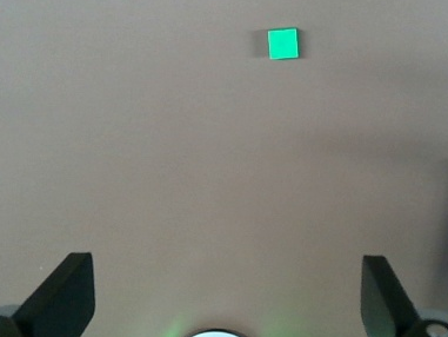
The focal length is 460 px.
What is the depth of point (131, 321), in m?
0.693
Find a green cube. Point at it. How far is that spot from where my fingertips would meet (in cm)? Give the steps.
Where the fingertips would meet: at (229, 285), depth ≈ 16.4 cm
Green cube: at (283, 39), depth ≈ 57.1 cm
Forward = object depth - fingertip depth = 57.1 - 16.4 = 40.7 cm
Right of the fingertips ≈ 4.3 cm
Down from the fingertips ≈ -15.3 cm
Straight-line distance = √(forward² + right² + down²) = √(40.7² + 4.3² + (-15.3)²) = 43.7 cm
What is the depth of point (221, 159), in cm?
62.1
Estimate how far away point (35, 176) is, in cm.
64.5
